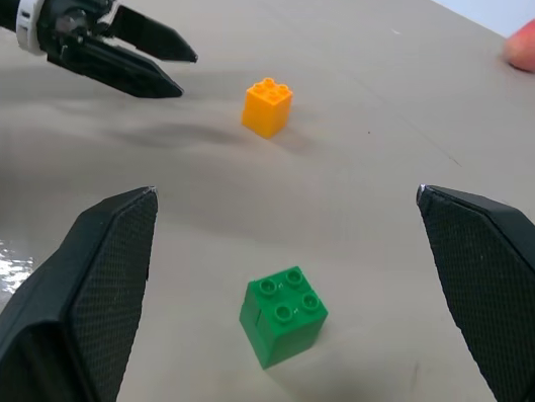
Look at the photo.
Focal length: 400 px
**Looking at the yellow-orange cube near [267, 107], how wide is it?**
To grasp the yellow-orange cube near [267, 107], the gripper must open about 4cm.

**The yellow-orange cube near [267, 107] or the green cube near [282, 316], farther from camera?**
From the camera's viewpoint, the farther of the yellow-orange cube near [267, 107] and the green cube near [282, 316] is the yellow-orange cube.

